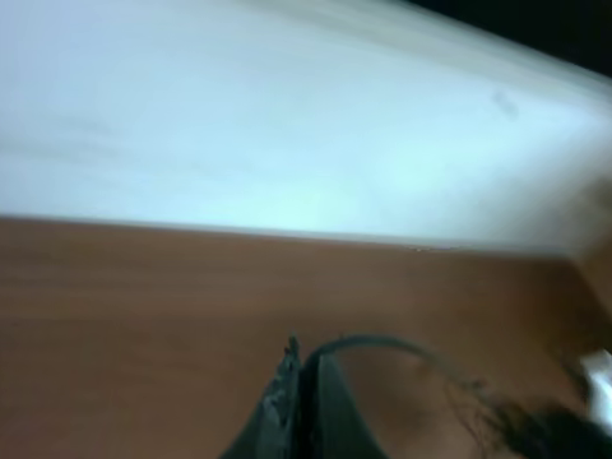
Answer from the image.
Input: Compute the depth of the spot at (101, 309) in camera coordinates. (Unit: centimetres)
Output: It's about 52.5 cm away.
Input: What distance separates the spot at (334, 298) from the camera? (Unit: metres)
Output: Somewhere near 0.674 m.
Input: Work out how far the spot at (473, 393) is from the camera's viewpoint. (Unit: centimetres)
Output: Roughly 66.1 cm.
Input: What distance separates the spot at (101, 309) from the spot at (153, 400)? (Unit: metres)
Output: Best guess: 0.135 m.
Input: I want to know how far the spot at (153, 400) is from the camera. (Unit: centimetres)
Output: It's 48.0 cm away.
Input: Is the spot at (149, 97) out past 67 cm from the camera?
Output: No
